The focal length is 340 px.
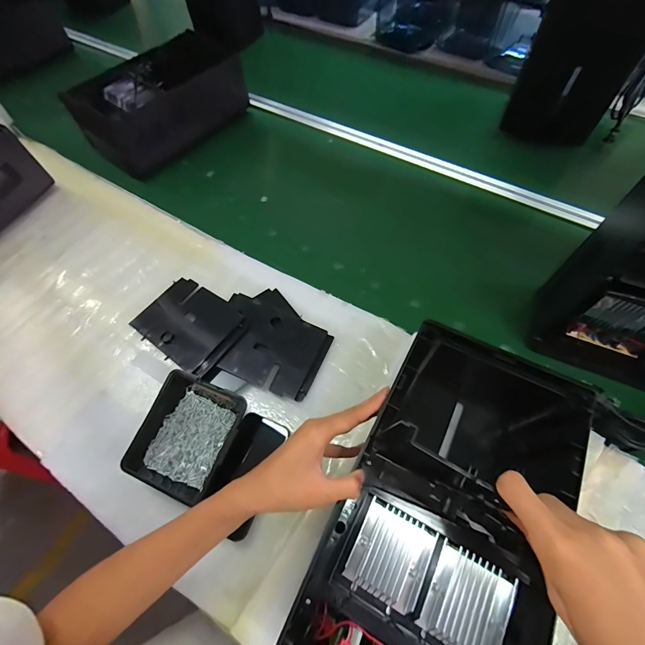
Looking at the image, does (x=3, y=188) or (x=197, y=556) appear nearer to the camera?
(x=197, y=556)

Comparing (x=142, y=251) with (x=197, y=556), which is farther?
(x=142, y=251)

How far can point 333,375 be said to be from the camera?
52.9 cm

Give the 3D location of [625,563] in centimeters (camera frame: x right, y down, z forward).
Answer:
(16.8, 13.4, 18.7)

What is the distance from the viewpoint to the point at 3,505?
3.756 ft

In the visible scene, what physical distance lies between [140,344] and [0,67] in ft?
3.508

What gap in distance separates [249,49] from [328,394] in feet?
4.063

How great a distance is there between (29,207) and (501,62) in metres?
1.295

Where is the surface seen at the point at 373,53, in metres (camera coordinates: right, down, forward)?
(0.173, -0.905, 1.133)

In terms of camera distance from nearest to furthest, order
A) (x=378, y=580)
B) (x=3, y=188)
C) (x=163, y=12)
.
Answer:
(x=378, y=580) → (x=3, y=188) → (x=163, y=12)

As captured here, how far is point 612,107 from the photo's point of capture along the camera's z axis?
0.773 metres

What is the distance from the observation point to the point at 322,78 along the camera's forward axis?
3.911 ft

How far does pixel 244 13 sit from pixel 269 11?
11.6 cm

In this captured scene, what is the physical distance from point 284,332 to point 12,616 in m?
0.397

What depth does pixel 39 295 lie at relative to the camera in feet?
2.035

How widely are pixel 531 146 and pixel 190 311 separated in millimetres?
942

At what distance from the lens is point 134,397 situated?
20.51 inches

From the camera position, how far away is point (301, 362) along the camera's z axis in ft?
1.714

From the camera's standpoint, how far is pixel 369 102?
1.220 m

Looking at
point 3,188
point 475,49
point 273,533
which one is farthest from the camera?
point 475,49

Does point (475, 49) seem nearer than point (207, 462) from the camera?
No

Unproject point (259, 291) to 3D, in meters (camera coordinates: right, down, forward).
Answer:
(-0.109, -0.054, 0.584)

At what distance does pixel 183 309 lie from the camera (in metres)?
0.572
